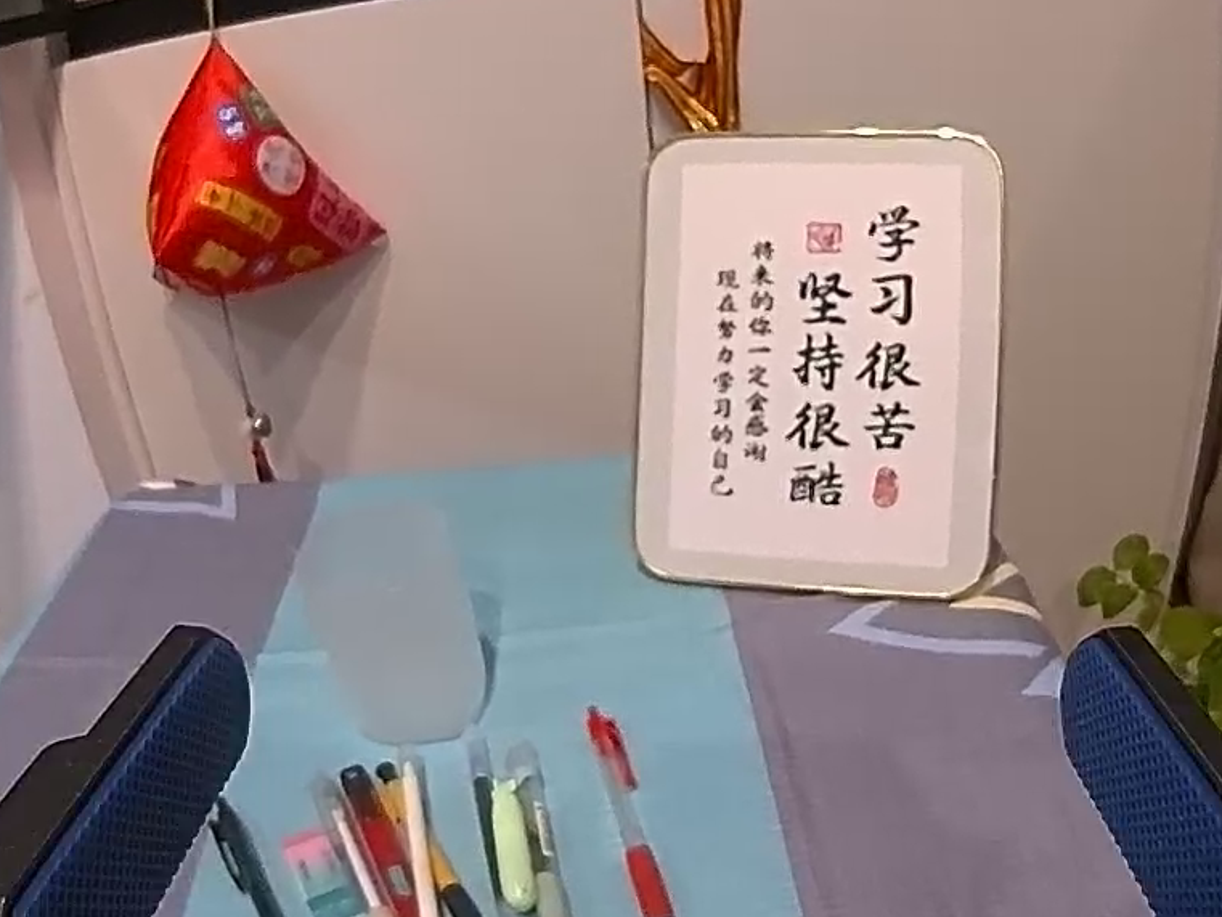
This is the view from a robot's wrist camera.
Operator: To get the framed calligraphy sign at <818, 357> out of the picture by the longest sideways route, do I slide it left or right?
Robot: left
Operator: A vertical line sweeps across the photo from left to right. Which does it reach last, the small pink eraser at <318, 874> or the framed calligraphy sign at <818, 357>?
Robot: the framed calligraphy sign
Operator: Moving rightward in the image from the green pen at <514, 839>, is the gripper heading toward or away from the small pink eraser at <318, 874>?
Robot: away from
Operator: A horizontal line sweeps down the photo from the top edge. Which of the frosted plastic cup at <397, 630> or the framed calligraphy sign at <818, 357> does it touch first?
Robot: the framed calligraphy sign
